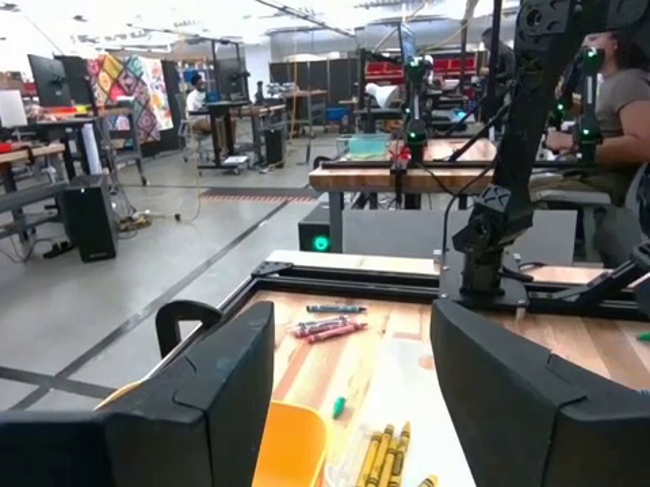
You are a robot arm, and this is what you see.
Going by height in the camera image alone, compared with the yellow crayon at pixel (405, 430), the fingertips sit higher.
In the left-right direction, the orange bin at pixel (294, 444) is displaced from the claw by 0.03 metres left.
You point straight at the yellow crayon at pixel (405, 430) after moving 0.08 metres right and 0.26 metres down.
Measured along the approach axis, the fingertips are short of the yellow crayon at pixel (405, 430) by 0.25 metres.
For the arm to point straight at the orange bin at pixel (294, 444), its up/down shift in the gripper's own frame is 0.23 metres down.
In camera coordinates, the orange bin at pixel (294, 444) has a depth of 0.37 metres.
